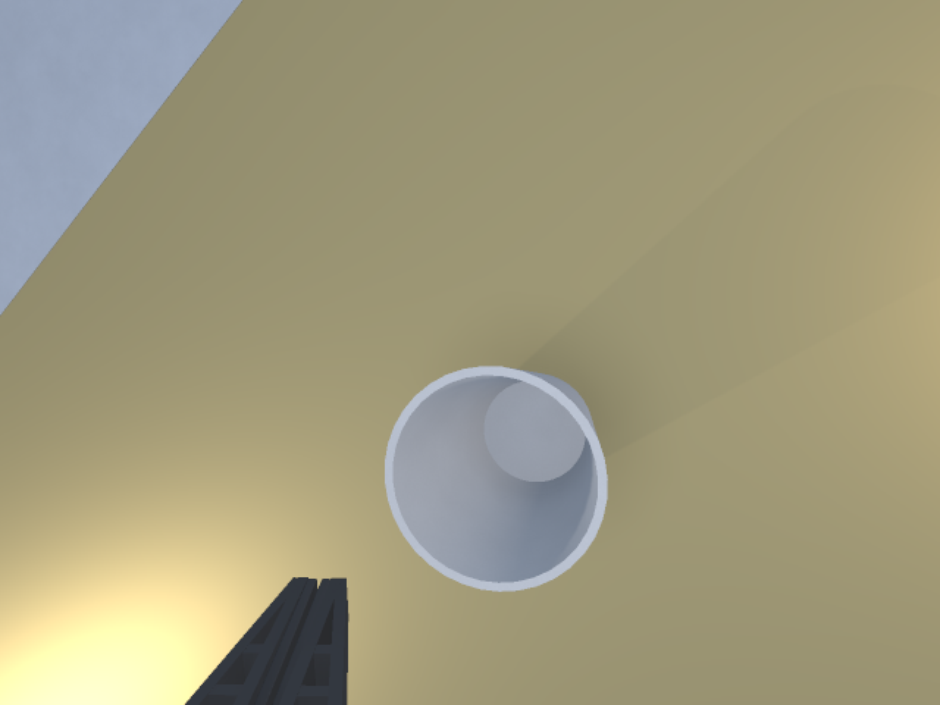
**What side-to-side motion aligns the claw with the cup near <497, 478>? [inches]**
My estimate is 1.5 inches to the right.

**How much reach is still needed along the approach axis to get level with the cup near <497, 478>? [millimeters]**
The cup near <497, 478> is 159 millimeters ahead.

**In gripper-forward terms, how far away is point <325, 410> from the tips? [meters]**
0.199 meters from the fingertips.

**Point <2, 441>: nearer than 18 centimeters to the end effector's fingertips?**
no

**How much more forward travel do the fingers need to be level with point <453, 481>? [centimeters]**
Looks like 13.1 centimeters.

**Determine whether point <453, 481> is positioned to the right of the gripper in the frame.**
yes

